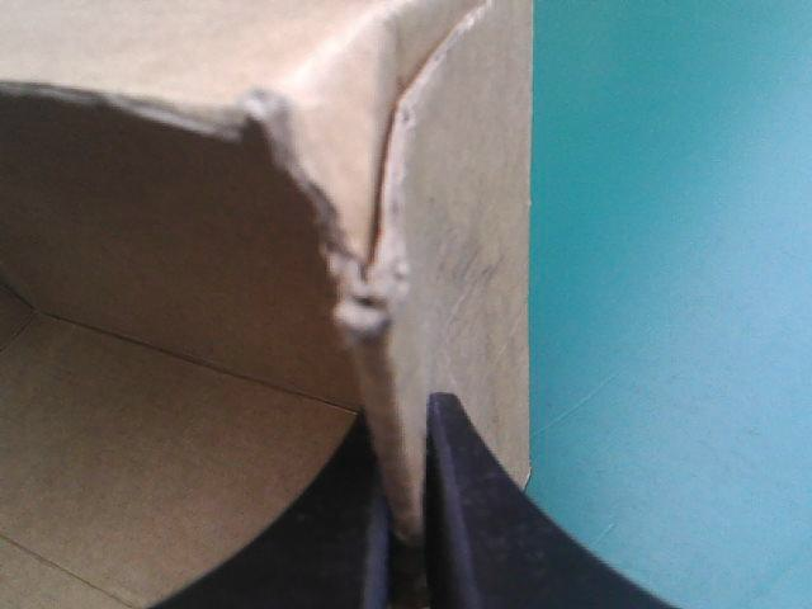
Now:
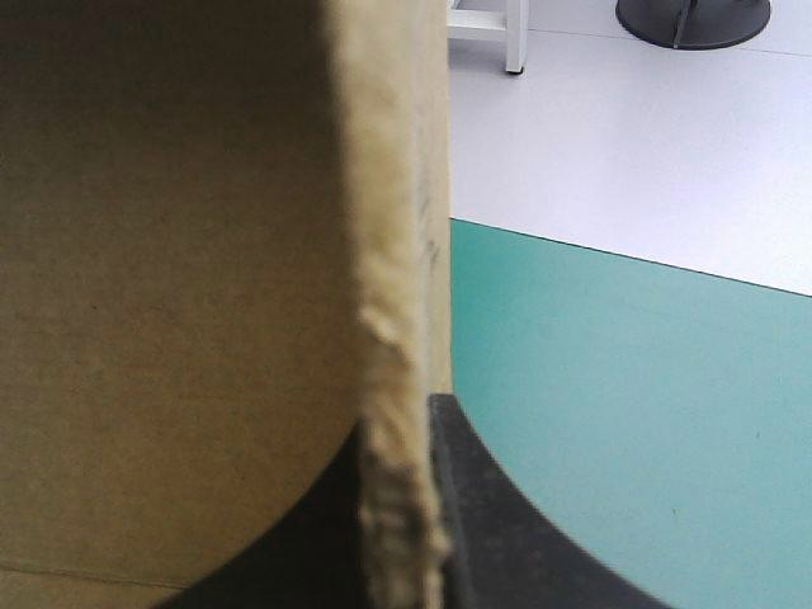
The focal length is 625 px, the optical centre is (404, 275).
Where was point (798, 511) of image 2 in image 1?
out of view
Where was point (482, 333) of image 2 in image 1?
[559, 46]
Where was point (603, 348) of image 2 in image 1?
[747, 61]
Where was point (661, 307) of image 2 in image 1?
out of view
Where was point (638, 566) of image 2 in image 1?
[728, 347]
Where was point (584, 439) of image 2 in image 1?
[680, 175]
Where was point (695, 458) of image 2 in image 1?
out of view
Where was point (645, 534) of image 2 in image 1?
[752, 305]
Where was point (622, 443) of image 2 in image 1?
[745, 181]
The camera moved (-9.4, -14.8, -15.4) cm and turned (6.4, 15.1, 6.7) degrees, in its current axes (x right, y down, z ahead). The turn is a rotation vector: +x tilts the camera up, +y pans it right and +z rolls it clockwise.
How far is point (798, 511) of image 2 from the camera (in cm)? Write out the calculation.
In image 1: out of view, so can't triangulate
Depth ≈ 42.6 cm
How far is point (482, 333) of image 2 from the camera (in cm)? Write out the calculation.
In image 1: (559, 46)
Lens distortion: small
With the camera's turn undone = (559, 46) rotated by (-6.4, -15.1, -6.7) degrees = (367, 121)
Disparity in y = 121 − 333 = -212 px
Pixels from centre = 121 − 275 = -154 px
Depth = (focal length × move down − pixels from centre × move ahead) / disparity = (625 × (-14.8) − (-154) × (-15.4)) / (-212) = (-9250 − 2371.6) / (-212) = -11621.6 / (-212) = 54.8 cm
